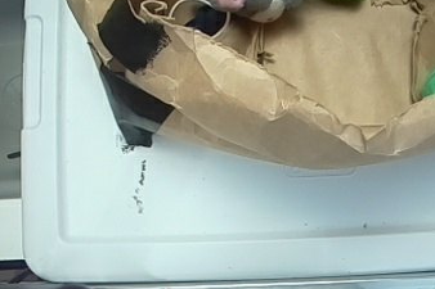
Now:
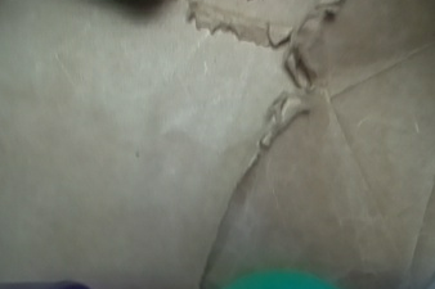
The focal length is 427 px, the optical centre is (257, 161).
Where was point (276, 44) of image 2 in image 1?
[405, 2]
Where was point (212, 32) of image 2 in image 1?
[382, 6]
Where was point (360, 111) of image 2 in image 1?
out of view
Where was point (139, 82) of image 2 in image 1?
[363, 31]
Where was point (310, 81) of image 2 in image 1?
[423, 10]
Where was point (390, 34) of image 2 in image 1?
out of view
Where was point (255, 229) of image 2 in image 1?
[424, 69]
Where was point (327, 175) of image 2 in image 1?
out of view
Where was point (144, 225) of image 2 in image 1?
[384, 80]
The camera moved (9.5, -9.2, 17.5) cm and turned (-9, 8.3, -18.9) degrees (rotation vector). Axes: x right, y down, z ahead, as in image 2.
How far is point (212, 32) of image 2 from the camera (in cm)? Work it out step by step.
Match in image 1: (382, 6)
Lens distortion: small
With the camera's turn undone = (382, 6) rotated by (9, -8.3, 18.9) degrees = (379, -24)
Disparity in x = 379 − 212 = 167 px
Pixels from centre = 379 − 257 = 122 px
Depth = (focal length × move right − pixels from centre × move ahead) / disparity = (427 × 9.5 − 122 × 17.5) / 167 = (4056.5 − 2135) / 167 = 1921.5 / 167 = 11.5 cm
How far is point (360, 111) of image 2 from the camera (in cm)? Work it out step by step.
Match in image 1: out of view, so can't triangulate
Depth ≈ 11.7 cm
